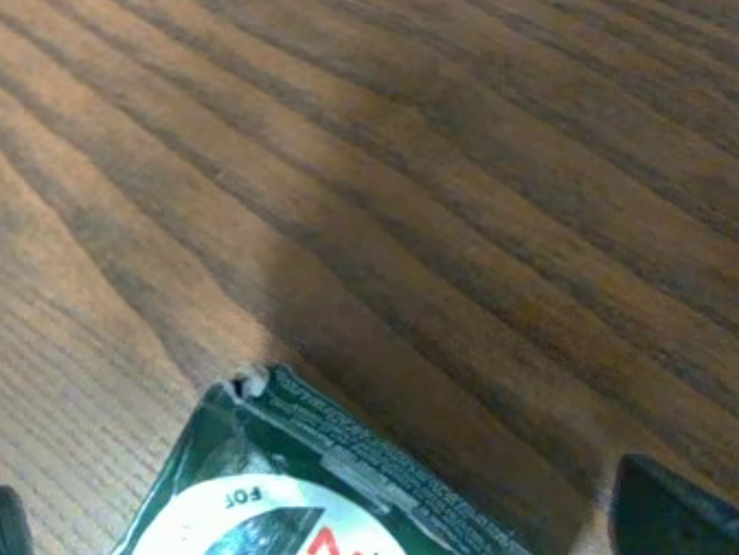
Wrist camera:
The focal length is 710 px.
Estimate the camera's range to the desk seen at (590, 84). From the lens, the desk seen at (590, 84) is about 12.5cm away.
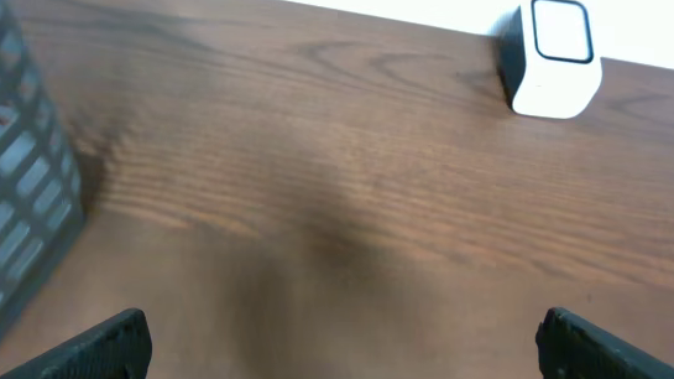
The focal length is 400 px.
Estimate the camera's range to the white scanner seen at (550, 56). From the lens, the white scanner seen at (550, 56) is about 41.4cm away.
